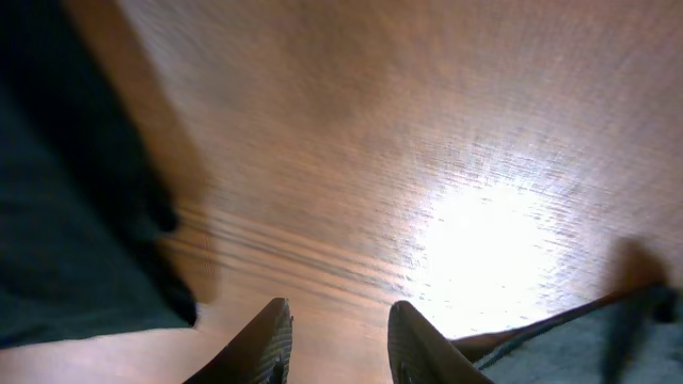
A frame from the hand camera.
* **jaw tip to the garment located at (91, 284) distance:** 19 centimetres
